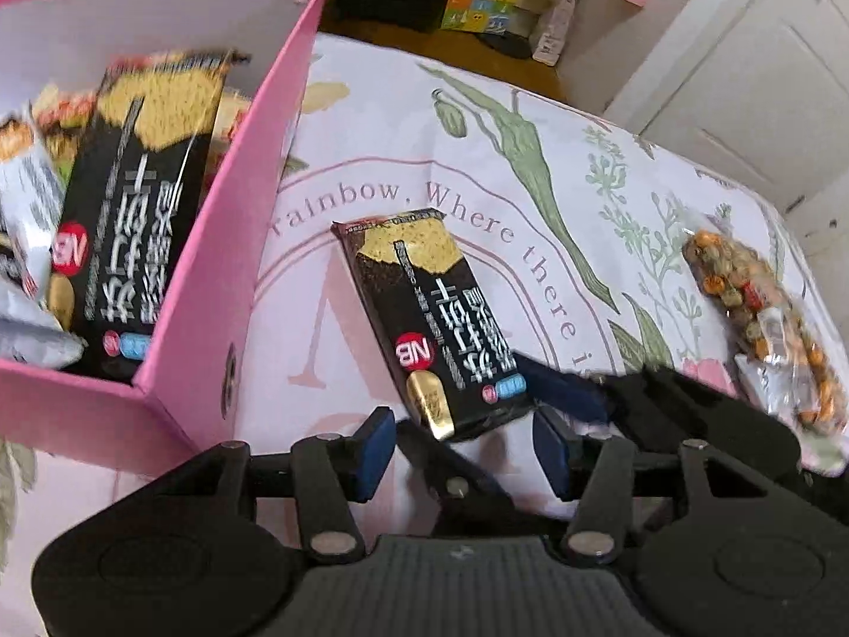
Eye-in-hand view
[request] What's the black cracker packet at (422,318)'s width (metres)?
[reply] 0.054 m
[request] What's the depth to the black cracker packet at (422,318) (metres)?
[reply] 0.189 m
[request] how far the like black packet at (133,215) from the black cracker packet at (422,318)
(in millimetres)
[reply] 123 mm
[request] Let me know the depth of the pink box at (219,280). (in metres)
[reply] 0.093 m
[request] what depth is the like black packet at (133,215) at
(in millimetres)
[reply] 101 mm
